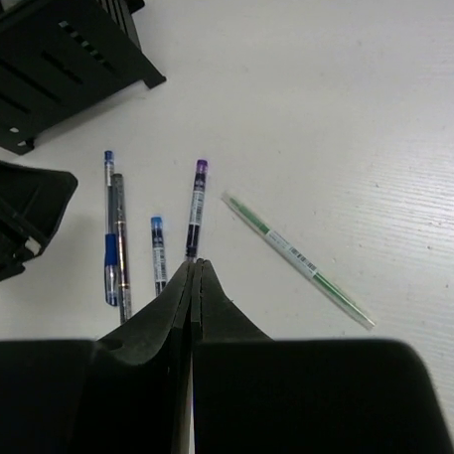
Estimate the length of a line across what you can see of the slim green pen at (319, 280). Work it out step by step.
Physical size: about 15.3 cm
Opposite edges: (225, 194), (371, 328)
Size in the image = sqrt((371 - 225)^2 + (328 - 194)^2) = 198 px
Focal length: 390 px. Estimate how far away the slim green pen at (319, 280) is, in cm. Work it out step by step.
Distance from the camera = focal length * physical size / size in the image = 390 * 15.3 / 198 = 30.1 cm
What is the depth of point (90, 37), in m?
0.309
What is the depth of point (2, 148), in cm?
44.4
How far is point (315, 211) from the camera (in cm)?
30.7
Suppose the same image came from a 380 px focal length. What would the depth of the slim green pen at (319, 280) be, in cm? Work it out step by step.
Distance from the camera = focal length * physical size / size in the image = 380 * 15.3 / 198 = 29.4 cm
